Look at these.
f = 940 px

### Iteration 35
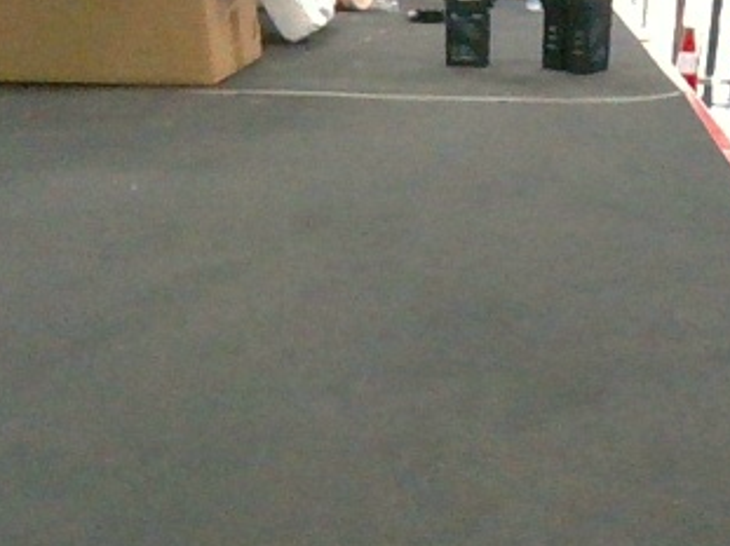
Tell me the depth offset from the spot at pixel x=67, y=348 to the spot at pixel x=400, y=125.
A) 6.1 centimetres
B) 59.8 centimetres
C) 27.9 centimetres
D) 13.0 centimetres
B

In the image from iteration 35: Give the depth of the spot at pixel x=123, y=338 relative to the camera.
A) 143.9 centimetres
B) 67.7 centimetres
B

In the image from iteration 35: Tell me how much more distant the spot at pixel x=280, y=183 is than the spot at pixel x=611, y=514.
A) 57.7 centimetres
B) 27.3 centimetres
A


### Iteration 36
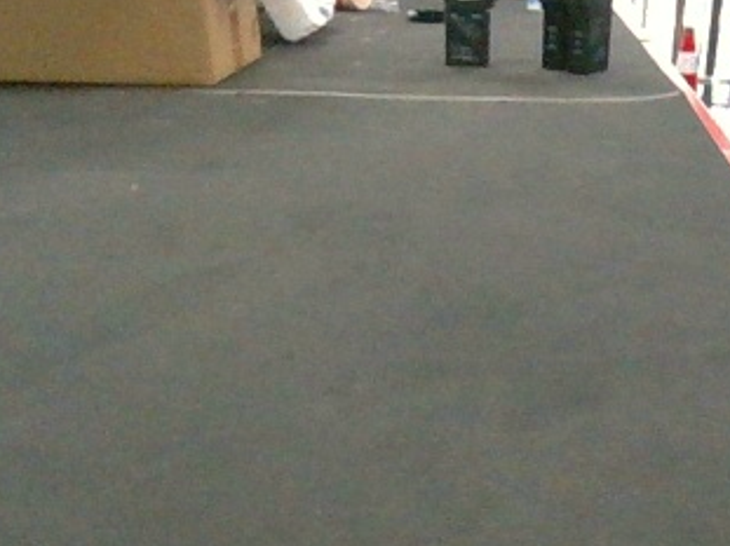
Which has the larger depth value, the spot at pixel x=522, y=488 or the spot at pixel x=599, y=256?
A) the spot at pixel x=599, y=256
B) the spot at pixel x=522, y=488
A

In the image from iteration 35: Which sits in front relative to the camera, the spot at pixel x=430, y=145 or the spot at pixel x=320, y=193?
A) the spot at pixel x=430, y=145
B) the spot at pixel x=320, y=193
B

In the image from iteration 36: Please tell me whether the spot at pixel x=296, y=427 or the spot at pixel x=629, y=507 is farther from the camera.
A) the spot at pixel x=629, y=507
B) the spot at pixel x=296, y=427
B

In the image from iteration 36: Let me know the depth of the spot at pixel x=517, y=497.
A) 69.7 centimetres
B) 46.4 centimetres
B

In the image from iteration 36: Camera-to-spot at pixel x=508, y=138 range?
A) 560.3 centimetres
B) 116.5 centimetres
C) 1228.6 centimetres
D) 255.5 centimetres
B

